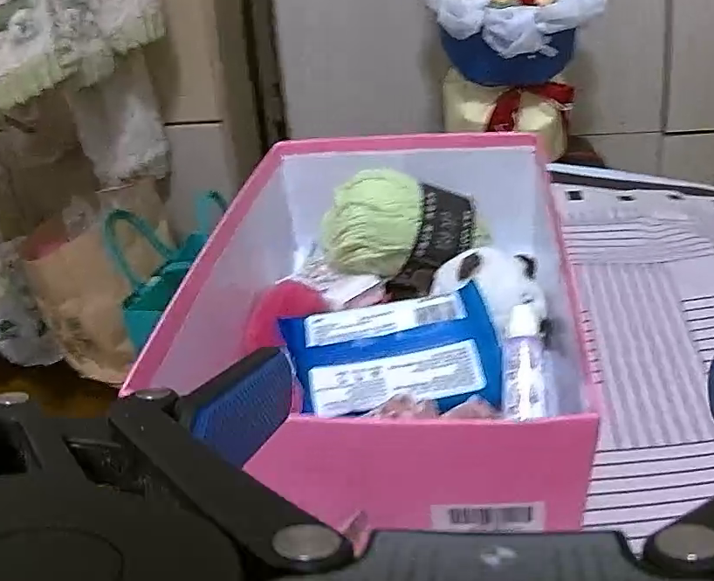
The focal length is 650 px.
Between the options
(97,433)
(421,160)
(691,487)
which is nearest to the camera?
(97,433)

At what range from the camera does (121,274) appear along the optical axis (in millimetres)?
1188

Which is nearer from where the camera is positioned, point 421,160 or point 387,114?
point 421,160

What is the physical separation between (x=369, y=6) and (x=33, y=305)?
885 mm

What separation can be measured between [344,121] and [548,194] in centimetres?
84.0

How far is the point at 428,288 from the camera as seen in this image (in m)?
0.429

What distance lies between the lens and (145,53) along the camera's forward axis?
1.284m

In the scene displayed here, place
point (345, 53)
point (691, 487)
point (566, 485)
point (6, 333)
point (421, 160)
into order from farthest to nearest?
1. point (6, 333)
2. point (345, 53)
3. point (421, 160)
4. point (691, 487)
5. point (566, 485)

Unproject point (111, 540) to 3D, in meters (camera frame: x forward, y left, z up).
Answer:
(0.065, 0.028, -0.028)

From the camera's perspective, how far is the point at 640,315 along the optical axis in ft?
1.506

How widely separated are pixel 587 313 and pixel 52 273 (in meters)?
0.994

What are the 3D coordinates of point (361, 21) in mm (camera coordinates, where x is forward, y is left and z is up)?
(1083, 3, 469)

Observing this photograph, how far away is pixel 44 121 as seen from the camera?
1.323 metres

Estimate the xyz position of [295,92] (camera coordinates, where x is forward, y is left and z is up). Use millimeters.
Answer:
(1168, 121, 360)

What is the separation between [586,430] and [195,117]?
1262mm

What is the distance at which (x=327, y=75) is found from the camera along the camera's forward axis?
114.5 centimetres

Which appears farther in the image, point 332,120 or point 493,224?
point 332,120

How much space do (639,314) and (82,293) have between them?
100.9cm

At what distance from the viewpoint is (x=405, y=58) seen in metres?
1.112

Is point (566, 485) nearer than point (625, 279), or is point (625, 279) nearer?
point (566, 485)

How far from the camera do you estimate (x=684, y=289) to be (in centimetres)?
47.0

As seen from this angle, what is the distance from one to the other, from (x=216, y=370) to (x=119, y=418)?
293mm

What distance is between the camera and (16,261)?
118.0 cm
